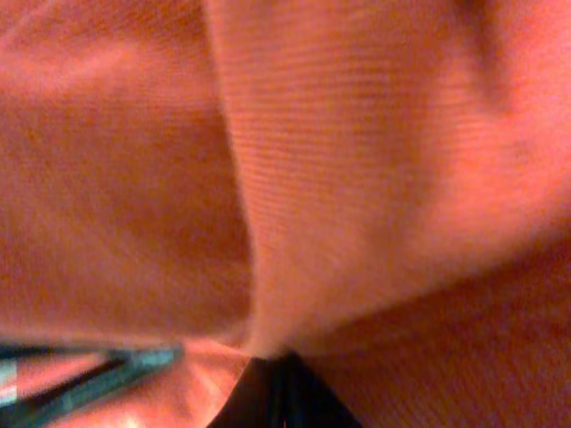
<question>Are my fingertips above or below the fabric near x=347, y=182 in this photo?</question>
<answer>In the photo, the fingertips are below the fabric near x=347, y=182.</answer>
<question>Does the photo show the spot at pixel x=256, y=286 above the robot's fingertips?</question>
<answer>Yes.</answer>
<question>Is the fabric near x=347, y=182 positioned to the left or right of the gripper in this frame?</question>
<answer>Looks like right.</answer>
